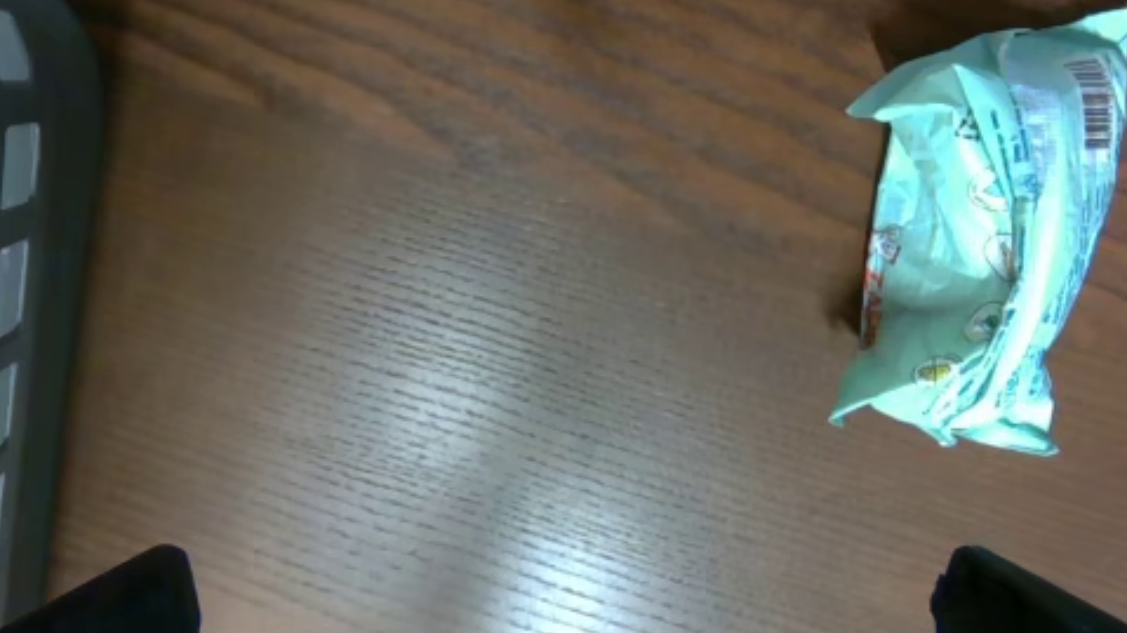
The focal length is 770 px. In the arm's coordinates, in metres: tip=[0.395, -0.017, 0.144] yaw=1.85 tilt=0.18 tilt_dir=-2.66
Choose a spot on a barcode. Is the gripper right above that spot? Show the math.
Barcode: pixel (1090, 76)
Going straight down, the gripper lands at: (576, 295)
Offset right in the image ≈ 0.128 m
Offset up in the image ≈ 0.067 m
Image right, in the arm's axes = (cos(yaw), sin(yaw)) = (cos(1.85), sin(1.85)) = (-0.276, 0.961)
Image up, in the arm's axes = (-sin(yaw), cos(yaw)) = (-0.961, -0.276)
Move = offset right * image right + offset up * image up = 0.128 * (-0.276, 0.961) + 0.067 * (-0.961, -0.276) = (-0.100, 0.105) m
Goal = tip + move = (0.395, -0.017) + (-0.100, 0.105) = (0.295, 0.088) m
Distance to move = sqrt((-0.100)^2 + 0.105^2) = 0.145 m
Lined up (within 0.02 m)? 0.145 >= 0.02, so no
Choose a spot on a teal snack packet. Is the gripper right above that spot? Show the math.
Teal snack packet: pixel (1003, 109)
Going straight down, the gripper lands at: (576, 295)
Offset right in the image ≈ 0.102 m
Offset up in the image ≈ 0.058 m
Image right, in the arm's axes = (cos(yaw), sin(yaw)) = (cos(1.85), sin(1.85)) = (-0.276, 0.961)
Image up, in the arm's axes = (-sin(yaw), cos(yaw)) = (-0.961, -0.276)
Move = offset right * image right + offset up * image up = 0.102 * (-0.276, 0.961) + 0.058 * (-0.961, -0.276) = (-0.084, 0.082) m
Goal = tip + move = (0.395, -0.017) + (-0.084, 0.082) = (0.311, 0.065) m
Distance to move = sqrt((-0.084)^2 + 0.082^2) = 0.117 m
Lined up (within 0.02 m)? 0.117 >= 0.02, so no
